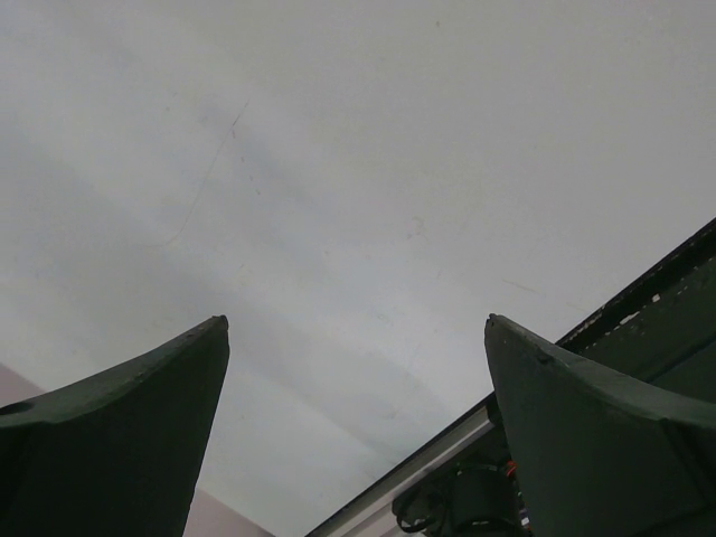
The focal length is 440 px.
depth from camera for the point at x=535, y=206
0.318 m.
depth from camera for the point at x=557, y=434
0.094 m.
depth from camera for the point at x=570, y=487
0.088 m.
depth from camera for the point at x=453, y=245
0.340 m.
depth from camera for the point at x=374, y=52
0.291 m.
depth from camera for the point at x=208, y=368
0.127 m.
